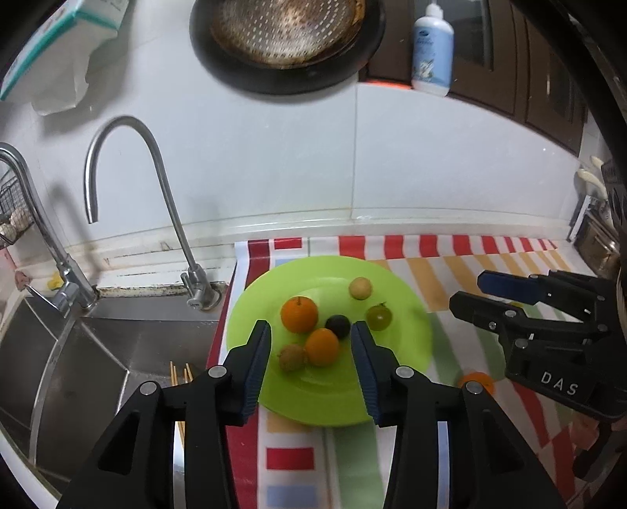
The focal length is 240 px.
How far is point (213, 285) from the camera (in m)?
0.331
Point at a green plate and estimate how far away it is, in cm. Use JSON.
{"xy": [316, 396], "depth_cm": 19.3}
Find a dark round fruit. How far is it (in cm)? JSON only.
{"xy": [338, 324], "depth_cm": 23.7}
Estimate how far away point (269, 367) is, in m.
0.217
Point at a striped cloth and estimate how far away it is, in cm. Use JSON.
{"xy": [286, 463], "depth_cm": 15.2}
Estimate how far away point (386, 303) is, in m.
0.276
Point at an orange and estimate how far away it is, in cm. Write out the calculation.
Position in the image: (323, 343)
Opposite edges: (306, 353), (338, 341)
Apparent size = √((338 − 306)² + (353 − 341)²) = 34 px
True size ≈ 3.2 cm
Depth = focal length × true size / apparent size = 240 × 3.2 / 34 = 22.6 cm
